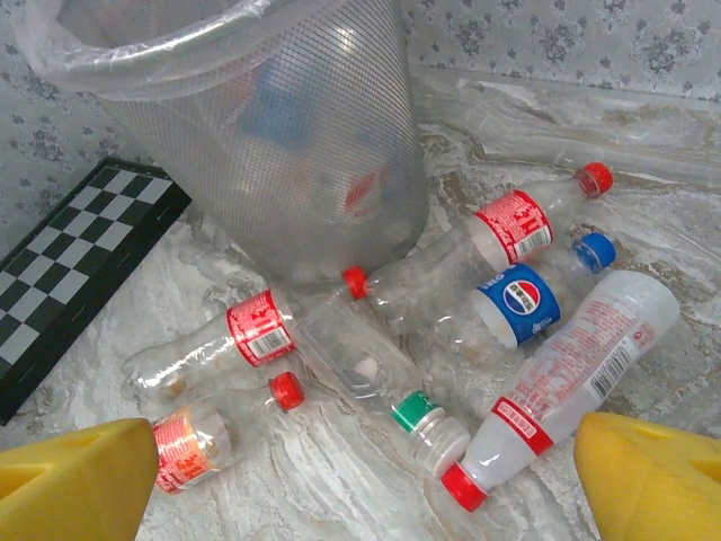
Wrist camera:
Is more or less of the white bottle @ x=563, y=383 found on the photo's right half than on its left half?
More
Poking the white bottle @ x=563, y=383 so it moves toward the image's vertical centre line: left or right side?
Right
